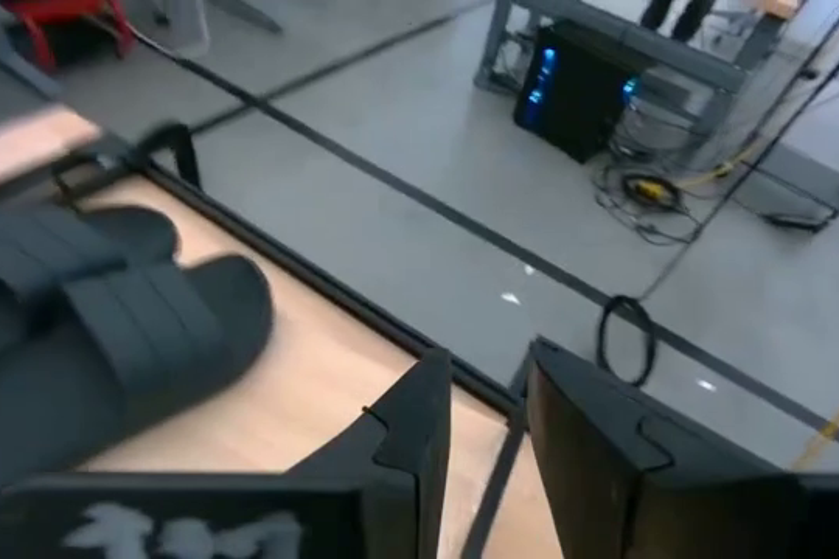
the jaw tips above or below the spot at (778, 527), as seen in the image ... above
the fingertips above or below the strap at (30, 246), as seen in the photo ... below
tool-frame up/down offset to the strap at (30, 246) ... 32 mm down
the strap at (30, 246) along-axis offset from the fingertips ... 202 mm
